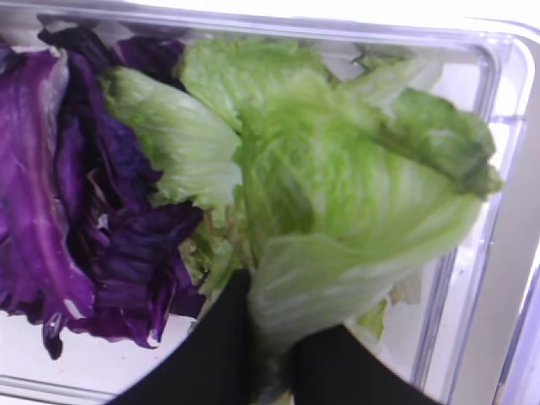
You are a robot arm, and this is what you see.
the surface at (116, 106) camera range:
12.7 centimetres
the surface at (429, 367) camera range:
18.7 centimetres
the surface at (45, 129) camera range:
13.7 centimetres
the surface at (124, 251) camera range:
15.2 centimetres
the surface at (315, 305) camera range:
8.8 centimetres
